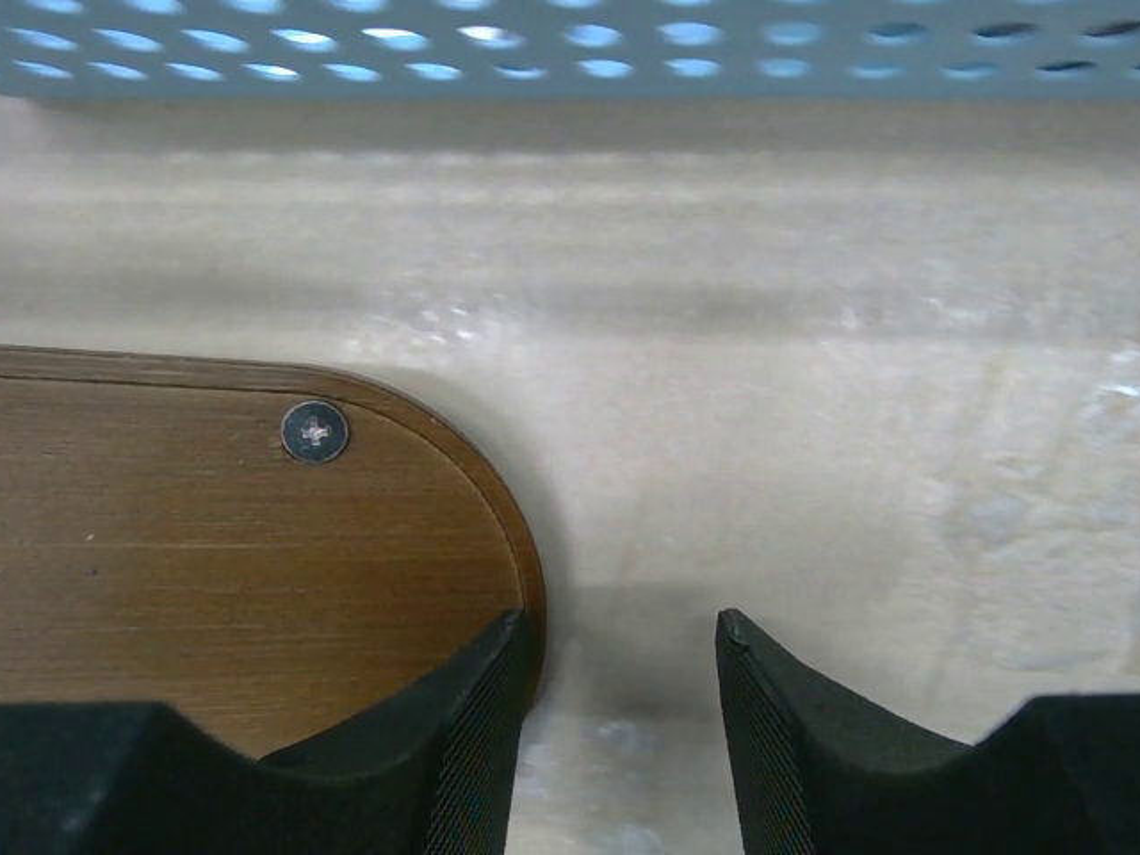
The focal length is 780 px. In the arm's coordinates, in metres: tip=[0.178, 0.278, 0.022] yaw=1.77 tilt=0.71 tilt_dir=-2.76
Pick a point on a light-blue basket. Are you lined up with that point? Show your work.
Light-blue basket: pixel (31, 48)
Spot straight below the gripper: (634, 606)
Error right in the picture: about -0.094 m
Error up in the picture: about 0.101 m
Picture right, in the arm's axes = (cos(yaw), sin(yaw)) = (cos(1.77), sin(1.77)) = (-0.198, 0.980)
Picture up, in the arm's axes = (-sin(yaw), cos(yaw)) = (-0.980, -0.198)
Move = error right * picture right + error up * picture up = -0.094 * (-0.198, 0.980) + 0.101 * (-0.980, -0.198) = (-0.080, -0.112) m
New position = tip + move = (0.178, 0.278) + (-0.080, -0.112) = (0.098, 0.166) m
Distance to move = sqrt((-0.080)^2 + (-0.112)^2) = 0.138 m
Lined up (within 0.02 m)? 0.138 >= 0.02, so no
